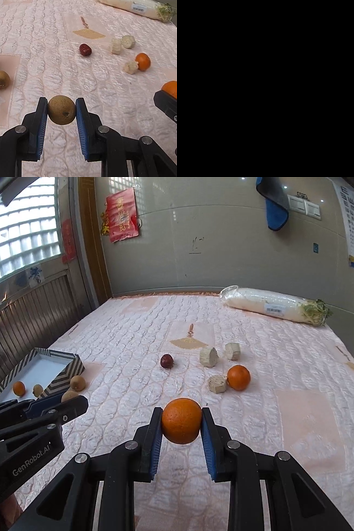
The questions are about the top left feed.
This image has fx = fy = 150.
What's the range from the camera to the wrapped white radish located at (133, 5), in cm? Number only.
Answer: 42.2
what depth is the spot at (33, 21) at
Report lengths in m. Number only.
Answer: 0.303
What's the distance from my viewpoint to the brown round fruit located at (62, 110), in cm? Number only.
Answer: 11.1
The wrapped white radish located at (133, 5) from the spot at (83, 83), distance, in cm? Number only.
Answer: 37.4
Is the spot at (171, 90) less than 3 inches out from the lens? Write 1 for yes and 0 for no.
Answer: 0
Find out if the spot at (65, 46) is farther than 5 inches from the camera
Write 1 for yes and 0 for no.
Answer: 1
